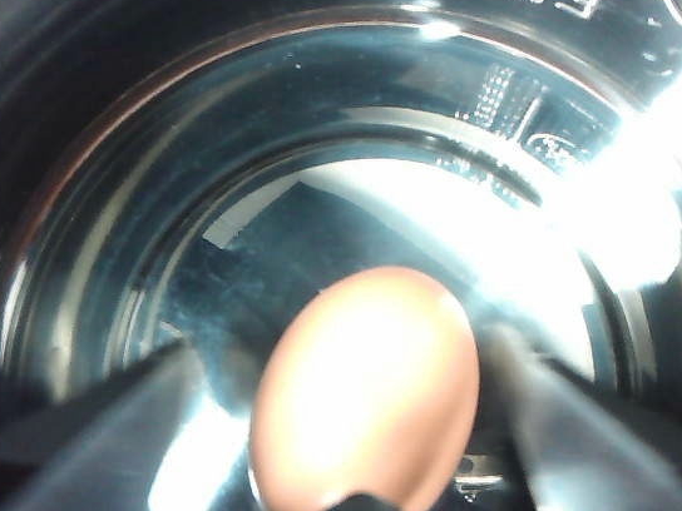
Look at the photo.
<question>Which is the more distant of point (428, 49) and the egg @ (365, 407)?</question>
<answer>point (428, 49)</answer>
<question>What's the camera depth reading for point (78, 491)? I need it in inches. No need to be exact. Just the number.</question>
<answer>4</answer>
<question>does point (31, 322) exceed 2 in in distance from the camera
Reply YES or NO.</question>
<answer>YES</answer>
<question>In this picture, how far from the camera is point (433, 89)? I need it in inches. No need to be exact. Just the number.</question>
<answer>6</answer>
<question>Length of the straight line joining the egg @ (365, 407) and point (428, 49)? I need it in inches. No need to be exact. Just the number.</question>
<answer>4</answer>
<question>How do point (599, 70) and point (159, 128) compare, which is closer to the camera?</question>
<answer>point (599, 70)</answer>
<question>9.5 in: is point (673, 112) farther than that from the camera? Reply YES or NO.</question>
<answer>NO</answer>
